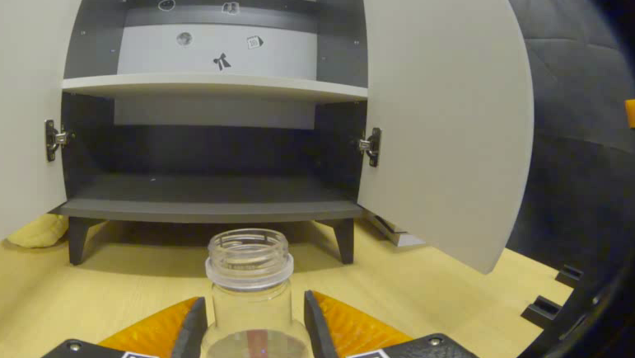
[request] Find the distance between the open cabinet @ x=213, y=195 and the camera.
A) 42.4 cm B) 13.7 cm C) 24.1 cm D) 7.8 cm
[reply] A) 42.4 cm
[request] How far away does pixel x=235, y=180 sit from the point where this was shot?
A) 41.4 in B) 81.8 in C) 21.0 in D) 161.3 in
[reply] C) 21.0 in
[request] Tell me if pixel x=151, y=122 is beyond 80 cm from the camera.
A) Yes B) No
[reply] B) No
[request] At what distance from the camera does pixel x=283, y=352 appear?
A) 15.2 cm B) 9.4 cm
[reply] B) 9.4 cm
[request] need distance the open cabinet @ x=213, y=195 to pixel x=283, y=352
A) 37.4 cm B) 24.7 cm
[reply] A) 37.4 cm
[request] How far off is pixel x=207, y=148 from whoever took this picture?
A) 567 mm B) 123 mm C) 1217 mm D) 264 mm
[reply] A) 567 mm
